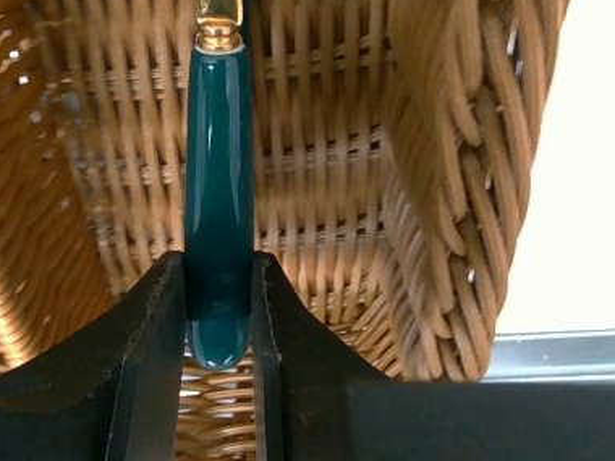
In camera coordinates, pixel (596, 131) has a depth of 7.1 inches.
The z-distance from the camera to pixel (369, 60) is 6.0 inches.
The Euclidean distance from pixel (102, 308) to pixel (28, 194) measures 2.4 inches.
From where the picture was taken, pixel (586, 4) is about 6.1 inches away.
